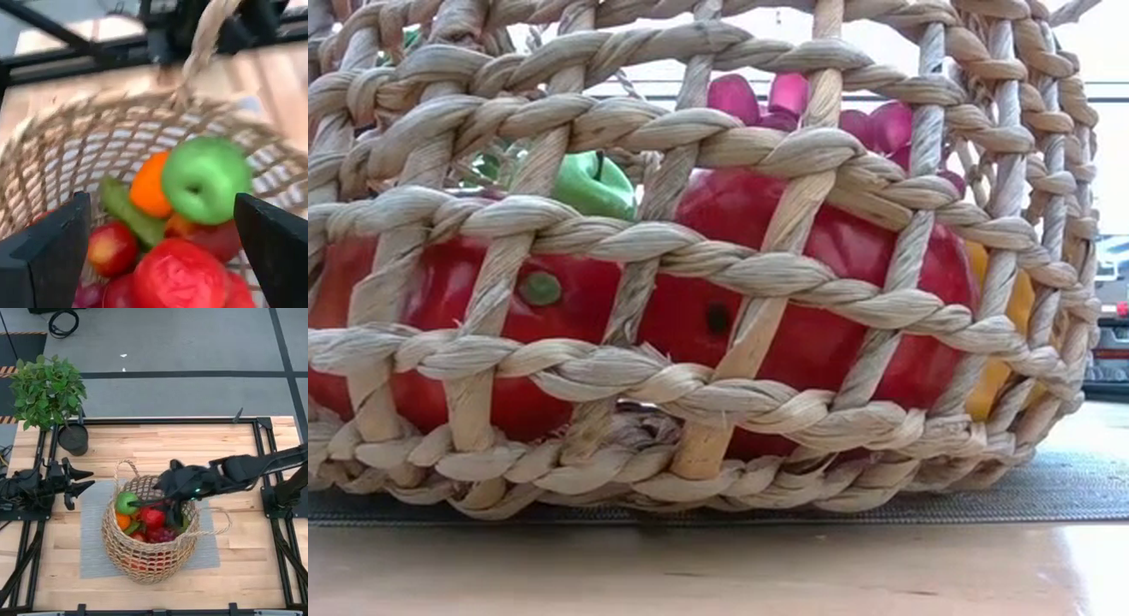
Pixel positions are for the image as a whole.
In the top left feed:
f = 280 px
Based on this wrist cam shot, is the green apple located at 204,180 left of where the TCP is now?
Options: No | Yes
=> No
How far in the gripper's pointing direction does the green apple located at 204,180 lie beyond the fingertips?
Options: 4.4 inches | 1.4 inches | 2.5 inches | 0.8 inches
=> 4.4 inches
